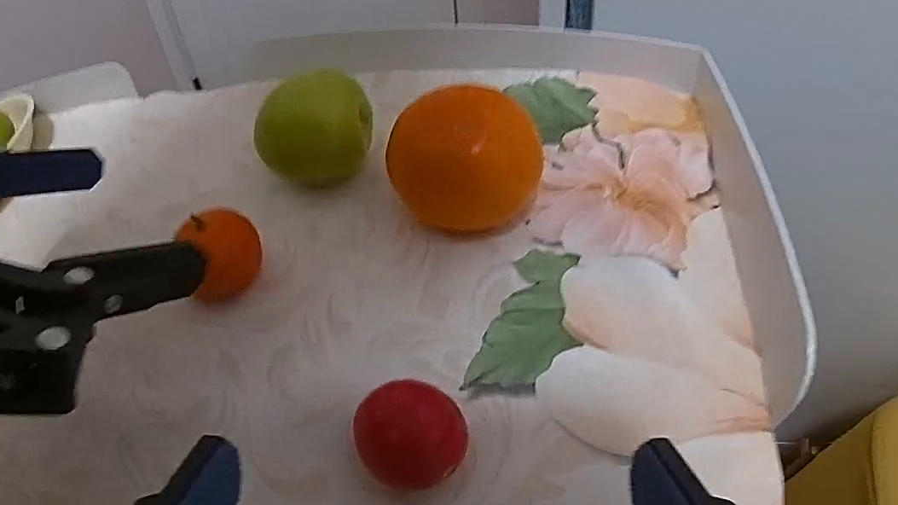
I'm wondering whether the red fruit at pixel column 408, row 426 is less wide than 20 millimeters. Reply YES or NO.
Answer: NO
From the camera, how far is the red fruit at pixel column 408, row 426? Measure in millimeters.
Answer: 136
Give me the range from the camera to the green apple at pixel column 313, row 126. Measure in millimeters.
Answer: 206
